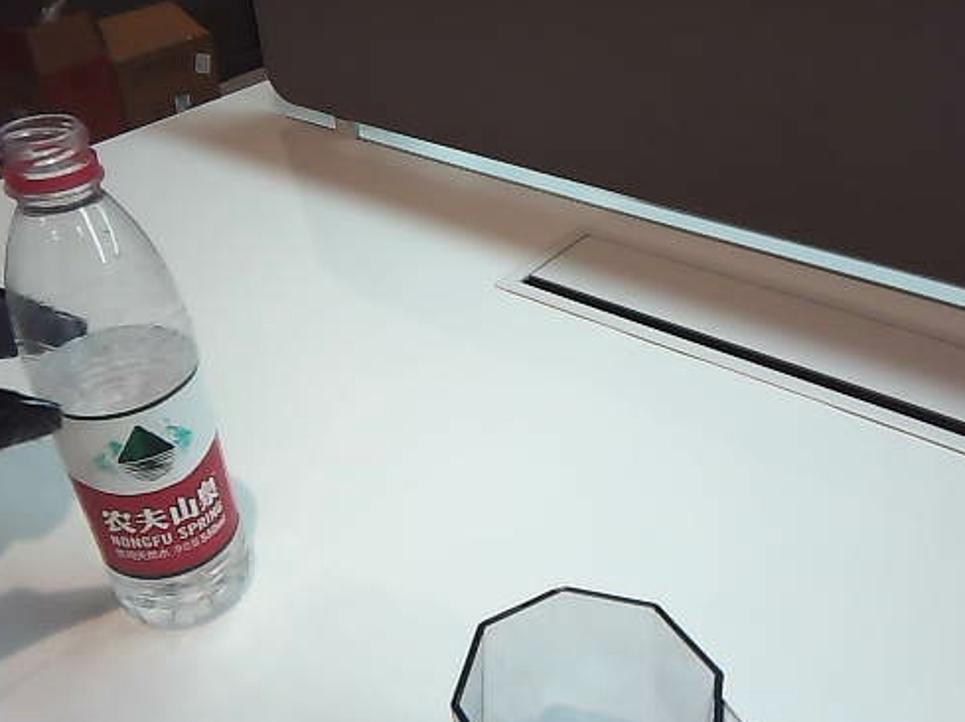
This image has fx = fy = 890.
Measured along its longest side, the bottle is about 225 mm.
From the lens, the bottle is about 310 mm away.
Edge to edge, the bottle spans 56 mm.
